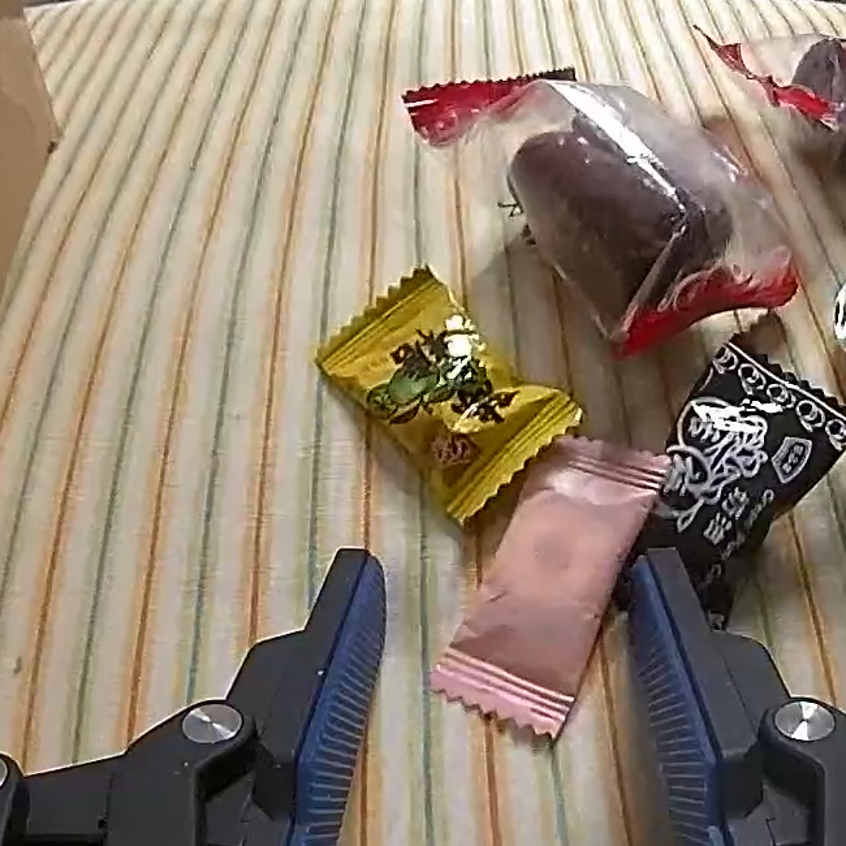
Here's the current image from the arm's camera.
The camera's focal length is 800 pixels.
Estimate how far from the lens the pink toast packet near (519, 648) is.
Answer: 11.6 cm
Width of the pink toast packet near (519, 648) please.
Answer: 1.9 cm
